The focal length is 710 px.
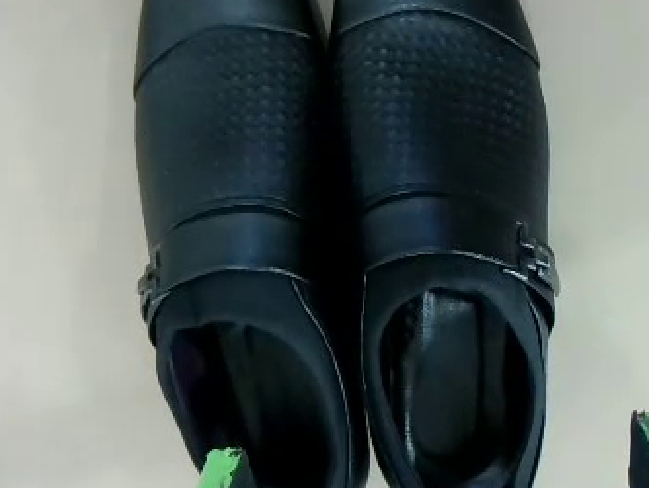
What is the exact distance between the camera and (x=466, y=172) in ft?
0.774

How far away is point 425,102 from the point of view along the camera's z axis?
0.788ft

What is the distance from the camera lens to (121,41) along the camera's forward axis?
31.7cm

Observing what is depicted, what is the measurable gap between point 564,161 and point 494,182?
78 millimetres

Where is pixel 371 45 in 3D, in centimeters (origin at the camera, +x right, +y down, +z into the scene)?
(1.6, -7.1, 25.0)

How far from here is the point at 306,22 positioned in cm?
27.2

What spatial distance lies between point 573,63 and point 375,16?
96mm

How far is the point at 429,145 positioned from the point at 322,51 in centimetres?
6.8

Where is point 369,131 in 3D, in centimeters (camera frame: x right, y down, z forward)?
(1.5, -3.9, 24.7)

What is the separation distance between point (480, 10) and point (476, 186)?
0.221ft

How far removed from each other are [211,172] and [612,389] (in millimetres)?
214

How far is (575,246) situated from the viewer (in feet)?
1.005

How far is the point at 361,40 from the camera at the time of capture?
25.3cm

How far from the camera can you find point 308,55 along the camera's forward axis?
0.873ft

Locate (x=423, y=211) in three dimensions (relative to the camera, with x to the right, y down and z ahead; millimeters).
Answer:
(32, -10, 232)

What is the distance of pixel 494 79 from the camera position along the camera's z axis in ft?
0.799

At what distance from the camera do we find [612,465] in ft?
1.078

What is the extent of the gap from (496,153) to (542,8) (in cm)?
8.8
